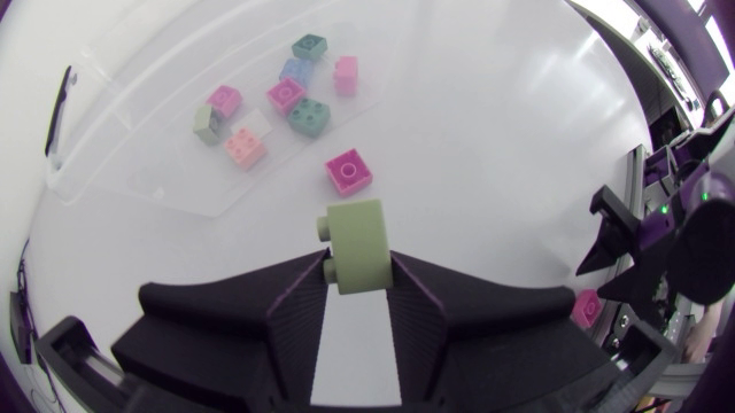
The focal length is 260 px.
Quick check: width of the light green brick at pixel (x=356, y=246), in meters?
0.020 meters.

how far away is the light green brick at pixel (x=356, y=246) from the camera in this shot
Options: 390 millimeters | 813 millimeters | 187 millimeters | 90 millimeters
90 millimeters

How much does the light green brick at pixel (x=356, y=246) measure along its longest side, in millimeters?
32 millimeters.

